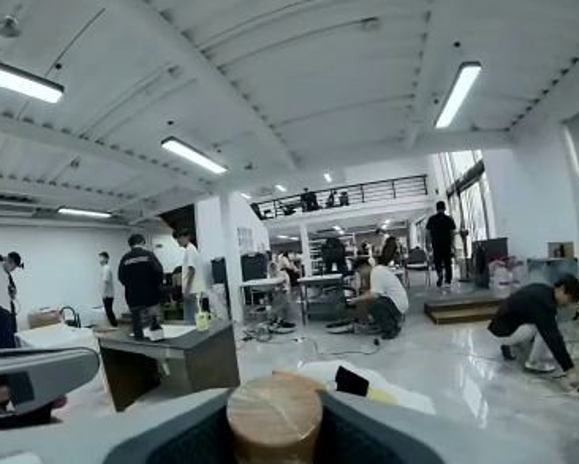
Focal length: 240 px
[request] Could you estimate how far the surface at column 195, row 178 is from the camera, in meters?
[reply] 4.314
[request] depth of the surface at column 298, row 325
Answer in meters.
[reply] 3.640
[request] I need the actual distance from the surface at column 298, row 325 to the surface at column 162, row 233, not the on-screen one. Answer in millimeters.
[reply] 4157
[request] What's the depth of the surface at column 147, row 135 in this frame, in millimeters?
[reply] 2676
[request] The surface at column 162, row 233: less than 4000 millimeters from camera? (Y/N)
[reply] N
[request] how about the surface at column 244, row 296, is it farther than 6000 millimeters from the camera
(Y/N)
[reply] N
